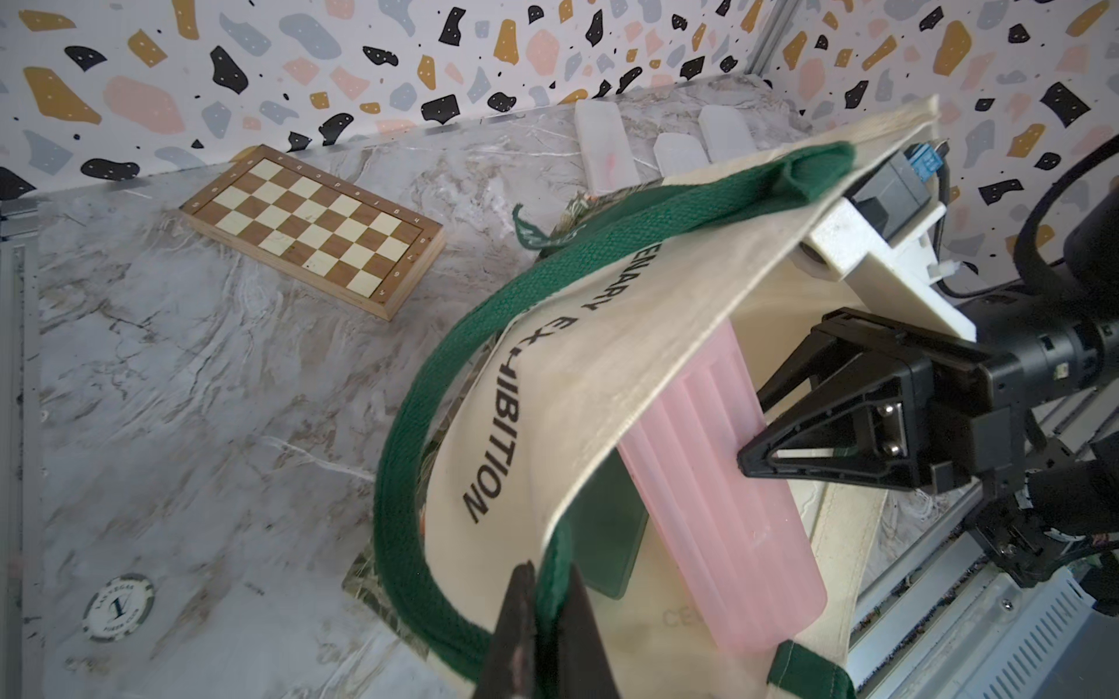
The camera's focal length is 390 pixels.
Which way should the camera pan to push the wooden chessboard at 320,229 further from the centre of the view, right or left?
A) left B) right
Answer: B
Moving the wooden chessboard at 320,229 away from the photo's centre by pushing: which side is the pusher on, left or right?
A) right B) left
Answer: A
